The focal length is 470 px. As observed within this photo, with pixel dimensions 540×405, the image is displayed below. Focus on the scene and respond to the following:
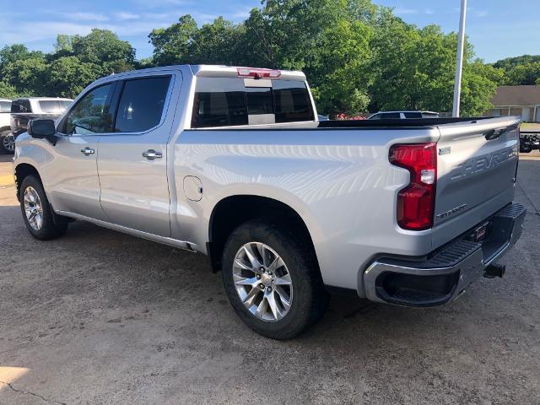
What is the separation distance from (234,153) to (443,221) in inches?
56.6

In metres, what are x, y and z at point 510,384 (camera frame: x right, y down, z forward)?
(1.40, 1.06, 2.71)

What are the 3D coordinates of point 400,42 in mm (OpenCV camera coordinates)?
(10570, -12965, 37719)

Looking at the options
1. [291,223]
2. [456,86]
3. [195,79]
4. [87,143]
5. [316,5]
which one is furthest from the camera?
[316,5]

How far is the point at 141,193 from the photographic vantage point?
157 inches

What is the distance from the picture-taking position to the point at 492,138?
122 inches

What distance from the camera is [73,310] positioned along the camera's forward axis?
3.84 metres

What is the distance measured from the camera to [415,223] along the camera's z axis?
2500mm

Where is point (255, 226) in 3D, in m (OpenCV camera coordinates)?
(-0.10, 0.17, 3.21)

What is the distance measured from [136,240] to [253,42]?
49628mm

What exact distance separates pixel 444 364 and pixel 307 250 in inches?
44.2

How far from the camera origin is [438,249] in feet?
8.77

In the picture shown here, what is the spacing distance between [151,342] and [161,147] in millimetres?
1500

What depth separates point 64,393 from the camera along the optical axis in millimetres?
2756

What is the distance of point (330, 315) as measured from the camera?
3.65m

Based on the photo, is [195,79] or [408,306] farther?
[195,79]

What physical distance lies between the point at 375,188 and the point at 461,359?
4.43ft

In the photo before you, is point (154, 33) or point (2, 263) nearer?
point (2, 263)

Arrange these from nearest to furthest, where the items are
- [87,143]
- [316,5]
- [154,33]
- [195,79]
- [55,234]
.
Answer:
[195,79] < [87,143] < [55,234] < [316,5] < [154,33]

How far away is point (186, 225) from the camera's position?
12.1ft

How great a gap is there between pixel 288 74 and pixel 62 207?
9.54 feet

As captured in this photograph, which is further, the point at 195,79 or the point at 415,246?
the point at 195,79

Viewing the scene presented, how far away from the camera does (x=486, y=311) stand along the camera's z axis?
12.0ft
